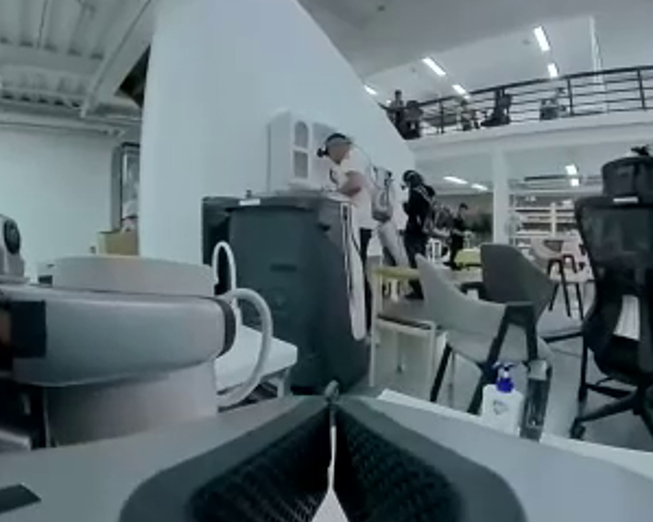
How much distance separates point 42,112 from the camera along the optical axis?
336.9 centimetres

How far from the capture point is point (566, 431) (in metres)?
1.20

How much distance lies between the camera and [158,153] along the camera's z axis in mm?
1432

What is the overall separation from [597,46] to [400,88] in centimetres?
451.0

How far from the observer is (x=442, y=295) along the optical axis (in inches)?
46.25

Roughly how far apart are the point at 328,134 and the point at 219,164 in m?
1.25

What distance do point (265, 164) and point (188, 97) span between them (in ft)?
4.60

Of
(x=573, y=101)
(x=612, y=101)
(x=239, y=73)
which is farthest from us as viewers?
(x=573, y=101)

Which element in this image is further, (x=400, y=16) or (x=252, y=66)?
(x=400, y=16)

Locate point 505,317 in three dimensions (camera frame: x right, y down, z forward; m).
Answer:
(0.607, 0.199, 1.042)

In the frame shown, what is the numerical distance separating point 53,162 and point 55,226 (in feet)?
2.79

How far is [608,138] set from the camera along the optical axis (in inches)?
161.00

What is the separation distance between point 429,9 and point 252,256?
680.9 centimetres

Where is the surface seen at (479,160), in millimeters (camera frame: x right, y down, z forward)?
(2960, -1919, 5866)

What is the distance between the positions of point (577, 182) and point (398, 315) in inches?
220.68

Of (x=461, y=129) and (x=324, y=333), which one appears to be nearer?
(x=324, y=333)

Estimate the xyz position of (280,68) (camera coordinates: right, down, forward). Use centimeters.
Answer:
(-45.8, -188.7, 293.6)

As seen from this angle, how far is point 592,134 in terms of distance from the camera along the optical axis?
423.8 cm

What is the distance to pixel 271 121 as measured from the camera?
9.475 ft

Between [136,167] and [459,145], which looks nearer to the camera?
[136,167]

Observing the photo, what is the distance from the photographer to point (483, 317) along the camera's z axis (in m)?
1.07

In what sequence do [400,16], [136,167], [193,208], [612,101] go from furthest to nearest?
[400,16]
[612,101]
[136,167]
[193,208]

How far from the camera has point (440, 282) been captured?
3.828 ft
